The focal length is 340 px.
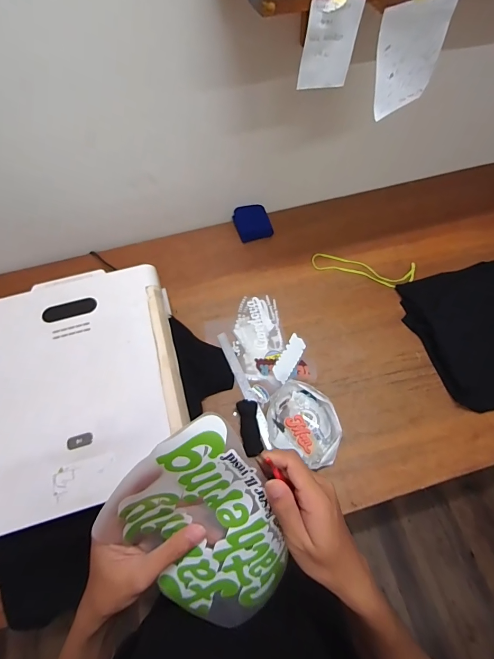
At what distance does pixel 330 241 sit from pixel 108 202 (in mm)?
681

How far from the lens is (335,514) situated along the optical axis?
29.3cm

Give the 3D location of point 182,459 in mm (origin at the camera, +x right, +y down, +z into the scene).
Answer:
(-50, 100, 262)

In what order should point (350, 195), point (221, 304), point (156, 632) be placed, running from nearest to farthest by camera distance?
point (156, 632) → point (221, 304) → point (350, 195)

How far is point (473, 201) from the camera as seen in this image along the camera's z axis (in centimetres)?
115.7

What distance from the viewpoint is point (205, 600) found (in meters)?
0.34

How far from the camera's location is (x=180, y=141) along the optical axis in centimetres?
90.6

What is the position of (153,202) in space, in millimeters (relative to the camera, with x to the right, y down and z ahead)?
(-280, -380, 1015)

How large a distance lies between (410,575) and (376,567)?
0.436ft

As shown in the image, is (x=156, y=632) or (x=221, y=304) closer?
(x=156, y=632)

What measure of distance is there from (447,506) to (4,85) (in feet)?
6.46

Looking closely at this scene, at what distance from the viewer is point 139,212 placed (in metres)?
1.03

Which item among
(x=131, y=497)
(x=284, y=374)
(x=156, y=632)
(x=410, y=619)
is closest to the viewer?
(x=131, y=497)

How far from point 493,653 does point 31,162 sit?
7.159 feet

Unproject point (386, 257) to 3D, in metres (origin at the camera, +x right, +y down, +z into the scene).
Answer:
(0.439, -0.226, 1.065)

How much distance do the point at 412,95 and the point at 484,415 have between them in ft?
2.40

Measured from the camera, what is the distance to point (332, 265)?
41.31 inches

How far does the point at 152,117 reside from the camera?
2.740ft

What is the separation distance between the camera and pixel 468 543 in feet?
4.59

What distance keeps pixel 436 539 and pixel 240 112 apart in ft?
5.67

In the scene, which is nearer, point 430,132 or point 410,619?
point 430,132

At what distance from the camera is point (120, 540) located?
295mm

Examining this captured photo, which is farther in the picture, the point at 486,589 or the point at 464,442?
the point at 486,589
